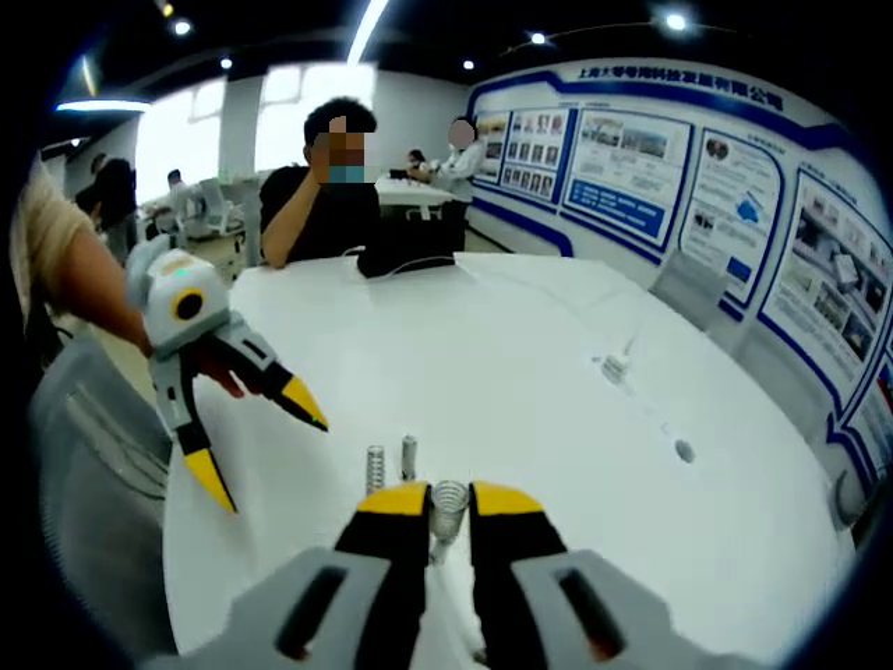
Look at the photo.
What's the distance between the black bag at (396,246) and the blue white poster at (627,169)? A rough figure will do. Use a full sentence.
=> Measured in 3D, the distance from the black bag at (396,246) to the blue white poster at (627,169) is 229 cm.
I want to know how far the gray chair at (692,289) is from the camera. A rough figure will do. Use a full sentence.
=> The gray chair at (692,289) lies at roughly 133 cm from the camera.
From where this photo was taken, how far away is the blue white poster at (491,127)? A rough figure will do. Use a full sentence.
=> The camera sees the blue white poster at (491,127) at a depth of 327 cm.
